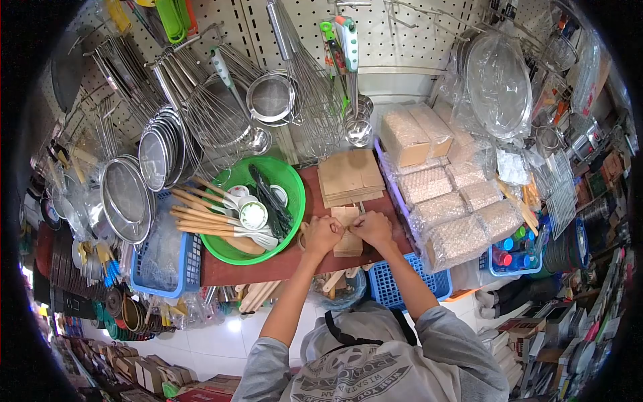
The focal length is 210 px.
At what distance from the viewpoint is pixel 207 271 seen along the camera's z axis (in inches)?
23.73

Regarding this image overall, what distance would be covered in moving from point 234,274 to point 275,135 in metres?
0.474

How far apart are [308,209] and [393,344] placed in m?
0.524

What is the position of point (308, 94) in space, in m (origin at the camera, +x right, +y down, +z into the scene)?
(-0.053, -0.270, 0.462)

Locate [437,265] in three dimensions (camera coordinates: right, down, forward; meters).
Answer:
(0.228, 0.133, 0.379)

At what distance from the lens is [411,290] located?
407mm

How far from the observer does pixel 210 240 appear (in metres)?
0.530

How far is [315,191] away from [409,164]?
349 mm

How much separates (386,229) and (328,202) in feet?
0.858

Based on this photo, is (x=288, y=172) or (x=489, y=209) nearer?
(x=489, y=209)

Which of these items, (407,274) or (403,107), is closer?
(407,274)

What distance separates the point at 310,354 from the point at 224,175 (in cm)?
62.0

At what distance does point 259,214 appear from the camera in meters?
0.610

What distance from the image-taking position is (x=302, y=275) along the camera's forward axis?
16.39 inches

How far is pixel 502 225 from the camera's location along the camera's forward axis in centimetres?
38.2

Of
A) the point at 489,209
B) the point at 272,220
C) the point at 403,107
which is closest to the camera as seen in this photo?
the point at 489,209

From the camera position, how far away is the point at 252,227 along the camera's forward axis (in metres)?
0.595

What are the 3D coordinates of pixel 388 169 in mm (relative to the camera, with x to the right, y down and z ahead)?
(168, -93, 567)

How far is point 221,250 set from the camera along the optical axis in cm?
52.6

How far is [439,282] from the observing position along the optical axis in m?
0.955

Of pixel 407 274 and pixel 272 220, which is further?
pixel 272 220

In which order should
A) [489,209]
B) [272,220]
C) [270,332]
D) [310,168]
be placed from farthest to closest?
[310,168], [272,220], [489,209], [270,332]

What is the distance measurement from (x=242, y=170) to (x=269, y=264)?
1.048ft
